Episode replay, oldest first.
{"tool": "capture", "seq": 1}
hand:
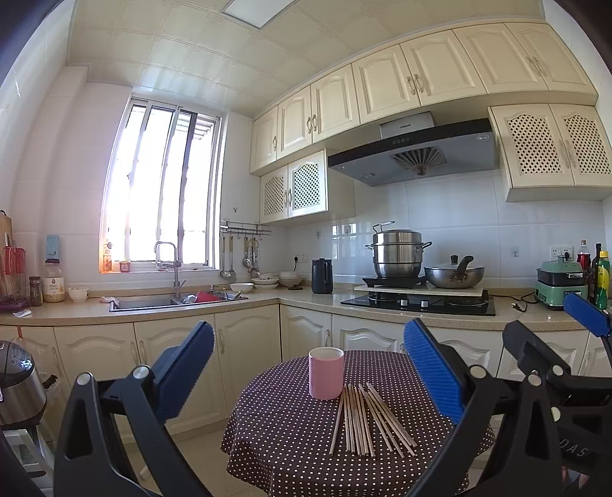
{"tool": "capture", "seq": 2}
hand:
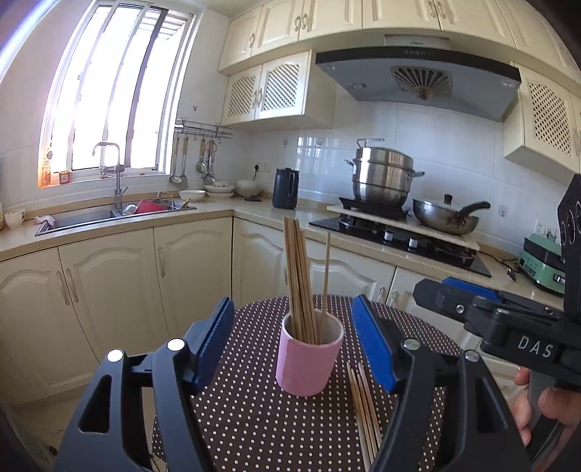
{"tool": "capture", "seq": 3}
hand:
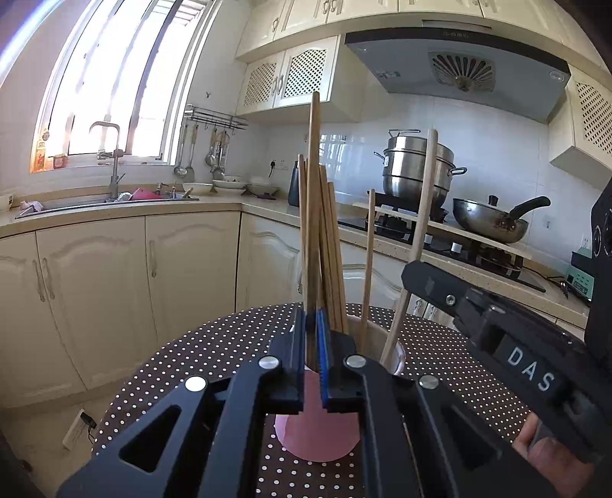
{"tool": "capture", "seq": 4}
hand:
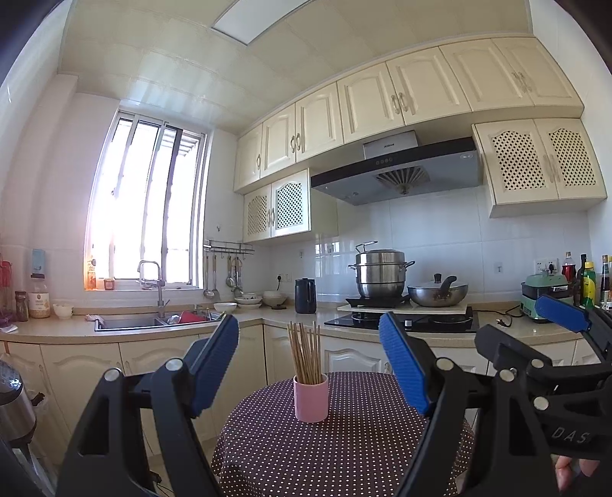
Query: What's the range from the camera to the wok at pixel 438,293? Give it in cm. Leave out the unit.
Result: 86.0
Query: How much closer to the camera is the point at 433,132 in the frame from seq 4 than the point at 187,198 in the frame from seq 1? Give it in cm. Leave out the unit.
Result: 61.2
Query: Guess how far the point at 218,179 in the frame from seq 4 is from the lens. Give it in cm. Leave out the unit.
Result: 175.8
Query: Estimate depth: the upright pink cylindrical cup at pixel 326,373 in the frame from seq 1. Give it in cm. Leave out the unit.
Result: 45.3
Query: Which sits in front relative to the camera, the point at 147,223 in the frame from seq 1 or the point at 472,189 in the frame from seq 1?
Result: point at 472,189 in the frame from seq 1
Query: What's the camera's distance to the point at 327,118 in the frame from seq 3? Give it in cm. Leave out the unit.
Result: 115.1
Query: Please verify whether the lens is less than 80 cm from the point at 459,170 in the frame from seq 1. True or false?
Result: False.
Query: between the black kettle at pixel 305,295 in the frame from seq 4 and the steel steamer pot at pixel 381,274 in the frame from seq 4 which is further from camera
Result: black kettle
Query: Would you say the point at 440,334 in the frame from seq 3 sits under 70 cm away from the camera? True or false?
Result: True.
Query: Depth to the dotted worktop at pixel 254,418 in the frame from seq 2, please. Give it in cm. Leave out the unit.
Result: 21.4
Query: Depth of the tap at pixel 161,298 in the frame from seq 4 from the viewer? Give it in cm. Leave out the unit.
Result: 121.9
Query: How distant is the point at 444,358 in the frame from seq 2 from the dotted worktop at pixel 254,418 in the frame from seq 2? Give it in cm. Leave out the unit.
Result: 25.2
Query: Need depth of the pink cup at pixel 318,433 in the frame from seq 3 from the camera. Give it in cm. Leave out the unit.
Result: 12.3
